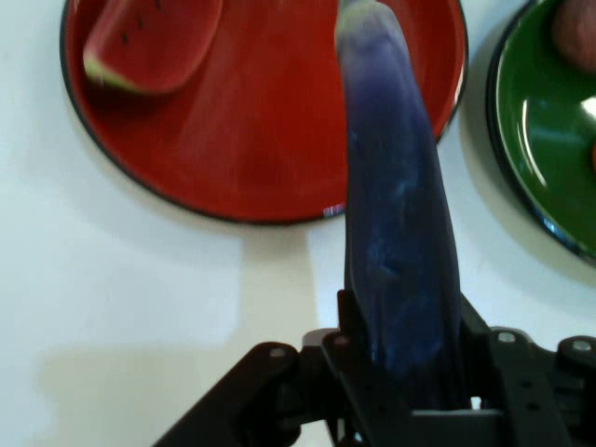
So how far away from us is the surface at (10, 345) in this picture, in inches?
Approx. 12.7 in
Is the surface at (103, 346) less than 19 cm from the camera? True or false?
False
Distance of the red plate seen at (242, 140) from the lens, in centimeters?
Approx. 35.9 cm
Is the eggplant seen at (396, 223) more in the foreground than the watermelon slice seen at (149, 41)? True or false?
True
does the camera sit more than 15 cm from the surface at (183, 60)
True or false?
True
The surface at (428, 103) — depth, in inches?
Approx. 13.9 in
